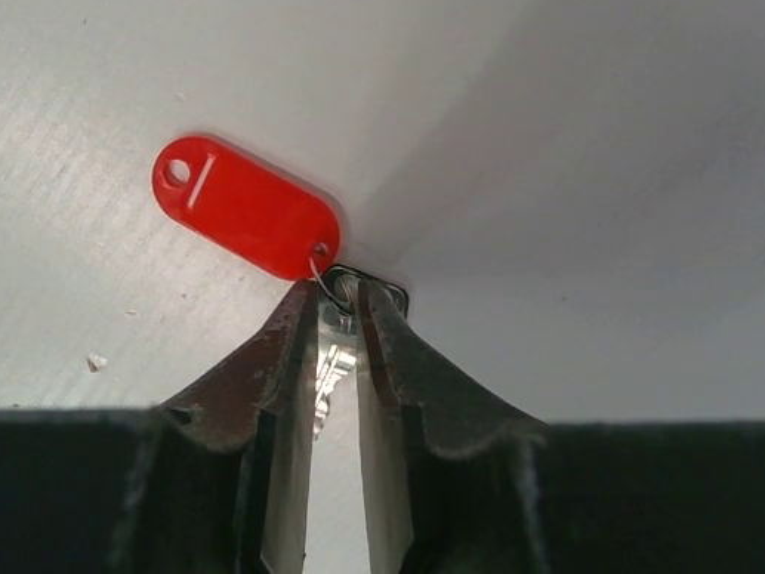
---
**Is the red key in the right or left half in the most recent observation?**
left

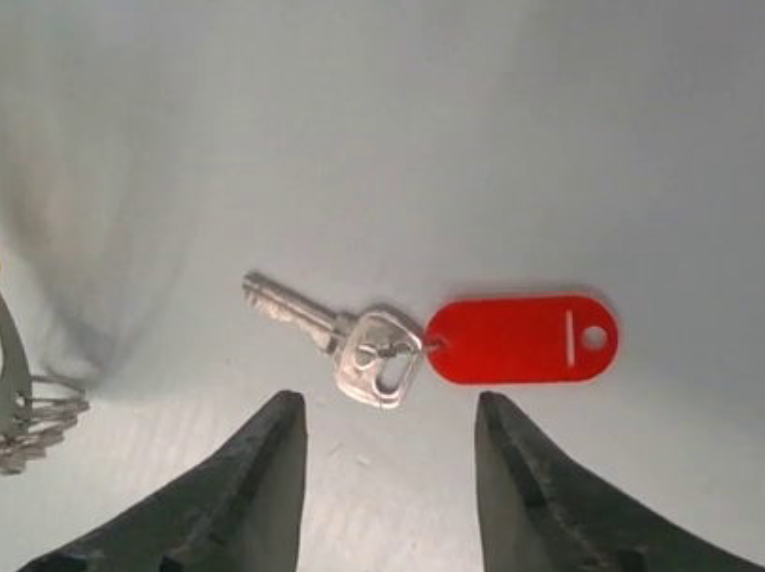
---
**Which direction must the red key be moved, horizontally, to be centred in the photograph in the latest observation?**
left

